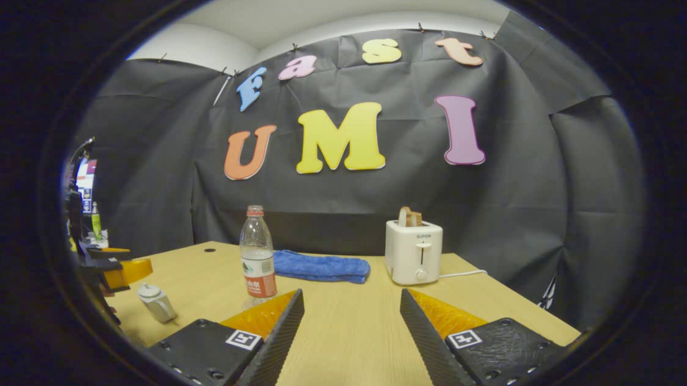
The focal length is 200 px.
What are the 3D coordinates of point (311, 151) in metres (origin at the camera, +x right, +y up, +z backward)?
(-0.135, 0.198, -0.792)

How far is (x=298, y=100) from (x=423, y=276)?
3.252ft

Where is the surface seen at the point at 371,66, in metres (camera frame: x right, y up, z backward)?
(0.126, 0.725, -0.775)

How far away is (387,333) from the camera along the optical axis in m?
0.235

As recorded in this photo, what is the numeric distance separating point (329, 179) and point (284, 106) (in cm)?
55.1

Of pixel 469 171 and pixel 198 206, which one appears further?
pixel 198 206

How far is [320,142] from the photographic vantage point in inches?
30.83

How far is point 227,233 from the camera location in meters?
0.901

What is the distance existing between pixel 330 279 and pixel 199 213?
1003mm

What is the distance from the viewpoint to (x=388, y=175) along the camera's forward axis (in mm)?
675

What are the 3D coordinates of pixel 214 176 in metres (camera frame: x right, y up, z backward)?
(-0.751, 0.121, -0.961)

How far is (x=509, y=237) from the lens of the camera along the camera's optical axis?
0.487m

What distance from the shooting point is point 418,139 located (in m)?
0.643

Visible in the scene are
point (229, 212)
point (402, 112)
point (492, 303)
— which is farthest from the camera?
point (229, 212)

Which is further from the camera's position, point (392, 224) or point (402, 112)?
point (402, 112)

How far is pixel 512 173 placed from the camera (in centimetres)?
49.4

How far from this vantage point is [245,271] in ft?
1.014

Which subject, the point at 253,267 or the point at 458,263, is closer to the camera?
the point at 253,267

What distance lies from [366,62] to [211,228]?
1.331m

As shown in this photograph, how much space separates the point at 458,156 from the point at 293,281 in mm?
686

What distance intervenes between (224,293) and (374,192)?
0.591m

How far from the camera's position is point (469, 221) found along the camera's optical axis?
568 mm

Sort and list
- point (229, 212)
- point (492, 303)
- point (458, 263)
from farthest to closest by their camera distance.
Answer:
point (229, 212) > point (458, 263) > point (492, 303)
